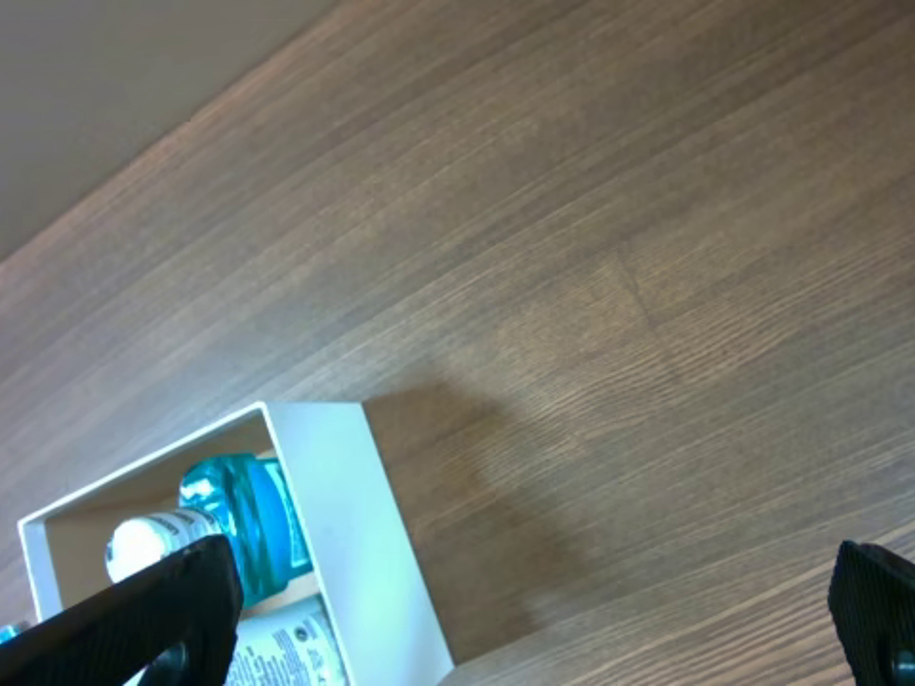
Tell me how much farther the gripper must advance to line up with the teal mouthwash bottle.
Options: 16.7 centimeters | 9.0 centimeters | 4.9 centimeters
16.7 centimeters

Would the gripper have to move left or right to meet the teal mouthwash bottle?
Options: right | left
left

